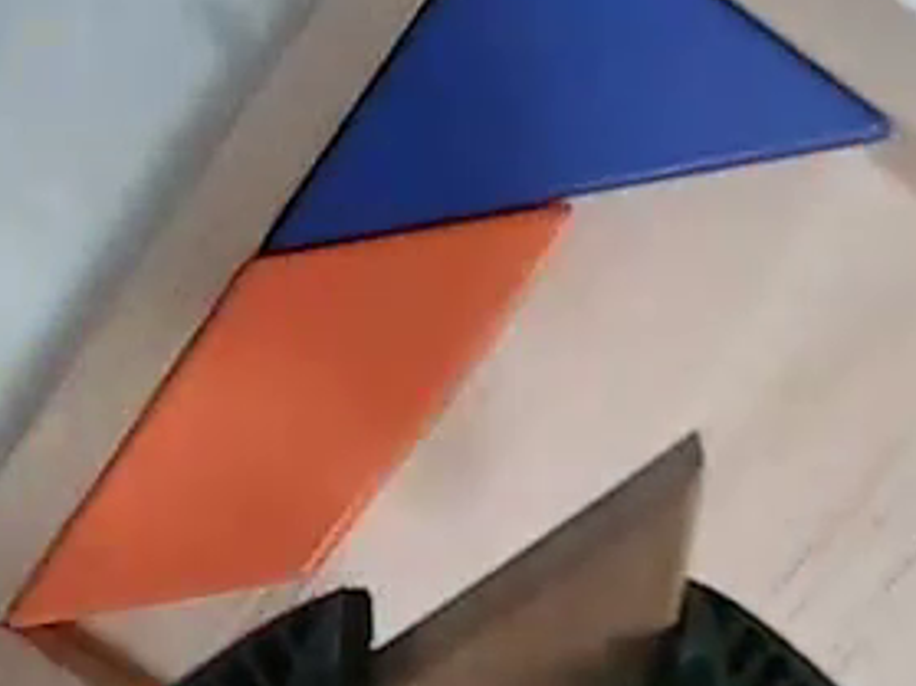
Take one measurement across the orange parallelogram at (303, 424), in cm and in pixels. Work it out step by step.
True size ≈ 2.6 cm
Edge pixels: (193, 342), (382, 483)
Size in pixels = √((382 − 193)² + (483 − 342)²) = 236 px
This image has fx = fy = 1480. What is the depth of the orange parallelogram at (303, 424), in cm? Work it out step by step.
Depth = focal length × true size ÷ size in pixels = 1480 × 2.6 ÷ 236 = 16.3 cm
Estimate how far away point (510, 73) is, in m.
0.16
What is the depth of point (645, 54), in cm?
15.9
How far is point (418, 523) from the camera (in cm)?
16.9
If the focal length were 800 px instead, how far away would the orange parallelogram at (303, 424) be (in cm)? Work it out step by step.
Depth = focal length × true size ÷ size in pixels = 800 × 2.6 ÷ 236 = 8.8 cm
